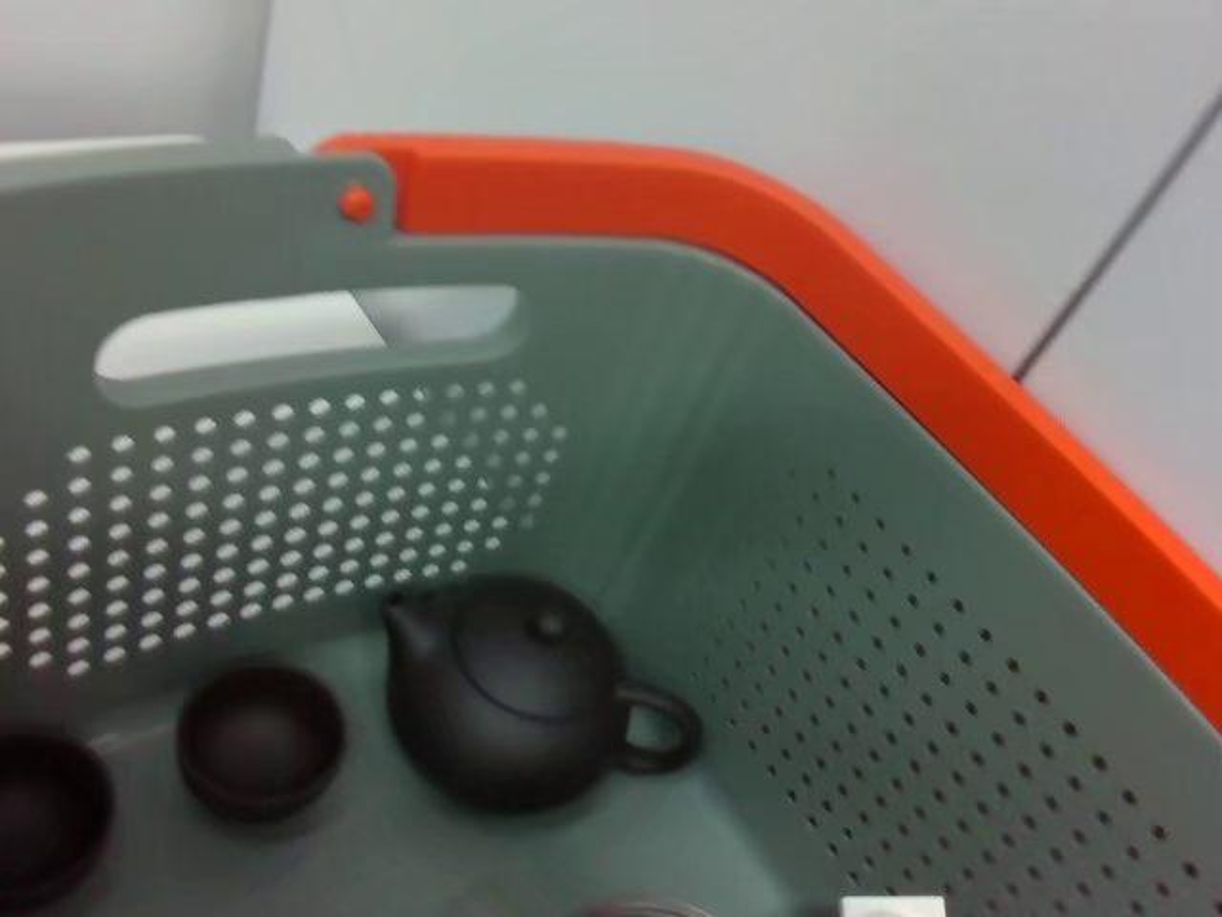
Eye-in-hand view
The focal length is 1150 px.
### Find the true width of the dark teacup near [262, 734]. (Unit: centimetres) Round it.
About 5 cm.

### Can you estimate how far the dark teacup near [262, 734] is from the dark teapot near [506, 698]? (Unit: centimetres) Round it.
About 8 cm.

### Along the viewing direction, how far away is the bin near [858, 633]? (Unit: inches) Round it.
About 13 in.

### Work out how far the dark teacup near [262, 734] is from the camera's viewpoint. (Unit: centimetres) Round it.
About 36 cm.

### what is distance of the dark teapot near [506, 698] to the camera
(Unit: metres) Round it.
About 0.35 m.

